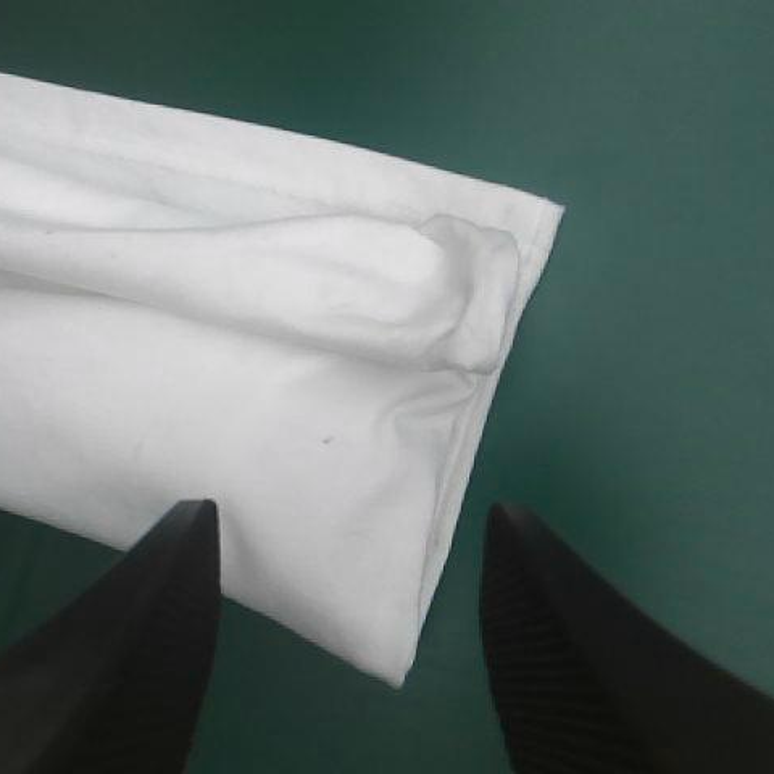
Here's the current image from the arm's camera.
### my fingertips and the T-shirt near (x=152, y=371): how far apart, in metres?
0.144

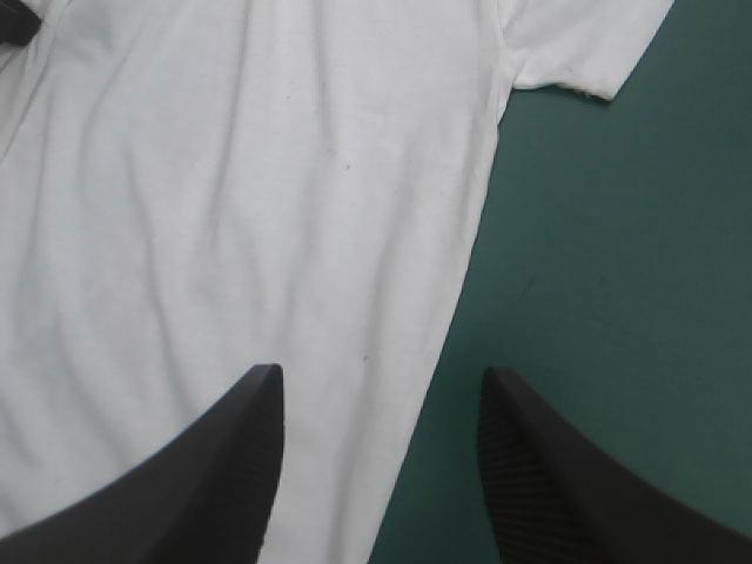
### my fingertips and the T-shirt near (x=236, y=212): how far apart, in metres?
0.240

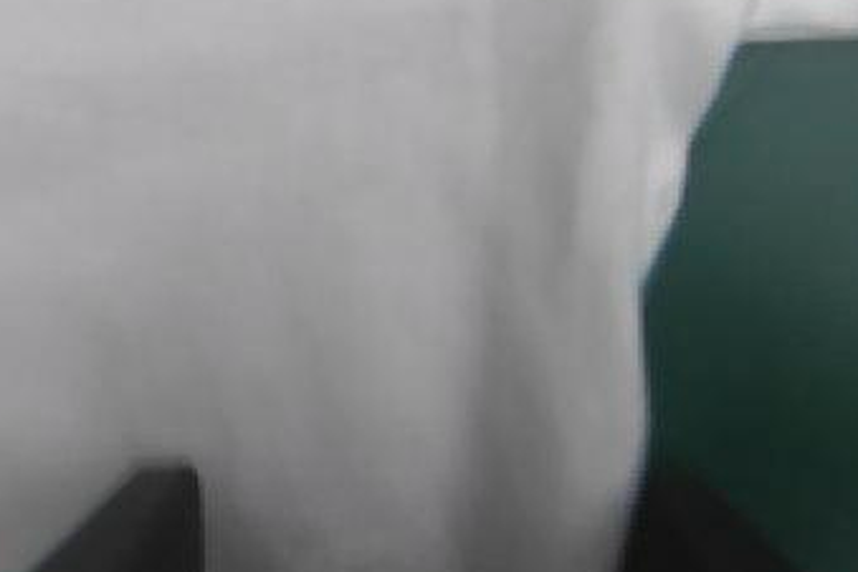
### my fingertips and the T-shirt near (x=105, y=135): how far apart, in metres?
0.052

